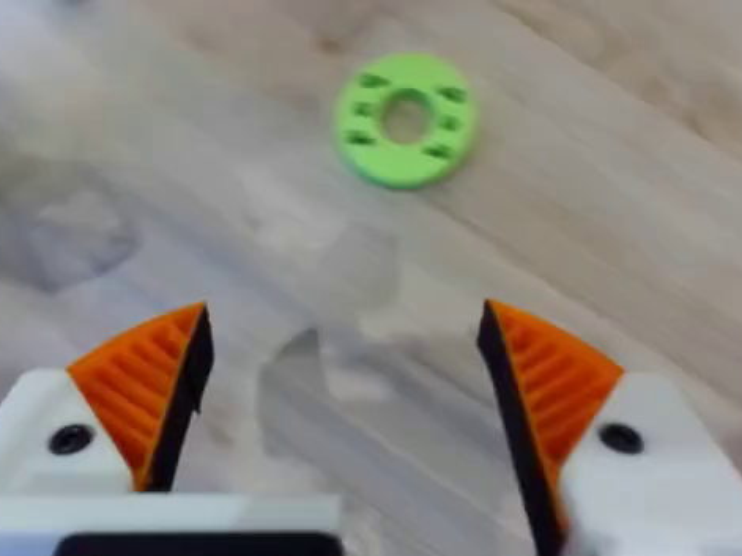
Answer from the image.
grip width for the lime-green disc ... 0.089 m
the lime-green disc depth (from camera) ... 0.367 m
